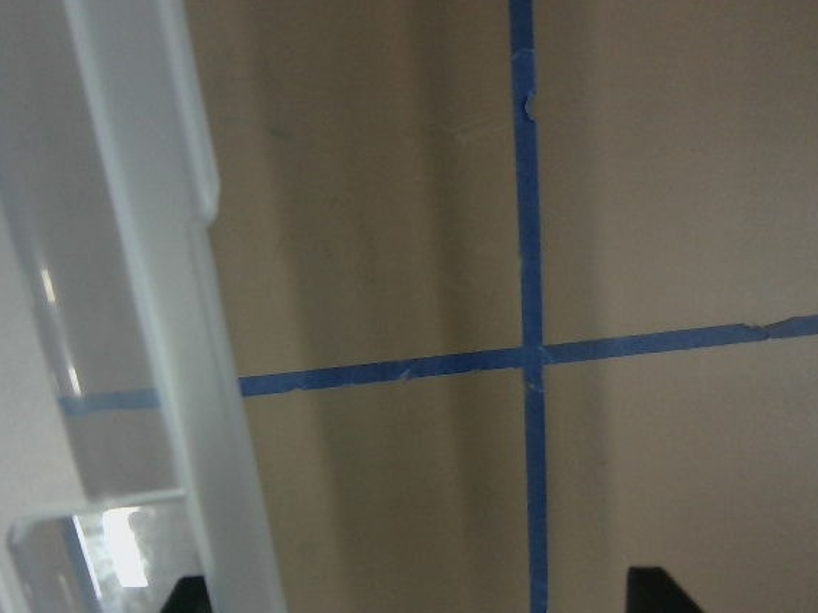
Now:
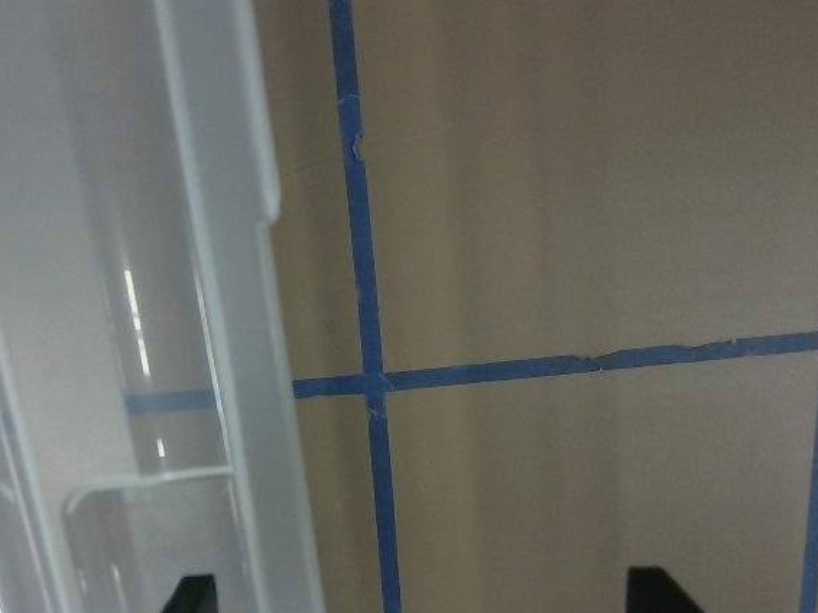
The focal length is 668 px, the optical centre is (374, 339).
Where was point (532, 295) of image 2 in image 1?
[703, 262]
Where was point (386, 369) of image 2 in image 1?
[546, 341]
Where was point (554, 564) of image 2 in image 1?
[706, 540]
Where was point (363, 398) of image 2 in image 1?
[521, 372]
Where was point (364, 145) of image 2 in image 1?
[536, 103]
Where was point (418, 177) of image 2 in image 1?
[591, 136]
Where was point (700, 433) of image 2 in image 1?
out of view
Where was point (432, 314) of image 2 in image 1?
[598, 283]
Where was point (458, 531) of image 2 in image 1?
[611, 508]
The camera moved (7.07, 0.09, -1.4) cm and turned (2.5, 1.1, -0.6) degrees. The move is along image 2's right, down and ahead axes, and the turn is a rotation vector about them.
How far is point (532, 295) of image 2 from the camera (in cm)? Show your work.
Match in image 1: (703, 262)
Lens distortion: small
With the camera's turn undone = (703, 262) rotated by (-2.5, -1.1, 0.6) degrees = (687, 295)
Shift in x = 687 - 532 = 155 px
Pixels from centre = 687 - 374 = 313 px
Depth = (focal length · move right - pixels from centre · move ahead) / shift = (668 · 7.07 - 313 · (-1.4)) / 155 = (4722.76 - (-438.2)) / 155 = 5160.96 / 155 = 33.3 cm
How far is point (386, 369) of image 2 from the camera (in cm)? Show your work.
Match in image 1: (546, 341)
Lens distortion: small
With the camera's turn undone = (546, 341) rotated by (-2.5, -1.1, 0.6) degrees = (532, 372)
Shift in x = 532 - 386 = 146 px
Pixels from centre = 532 - 374 = 158 px
Depth = (focal length · move right - pixels from centre · move ahead) / shift = (668 · 7.07 - 158 · (-1.4)) / 146 = (4722.76 - (-221.2)) / 146 = 4943.96 / 146 = 33.9 cm
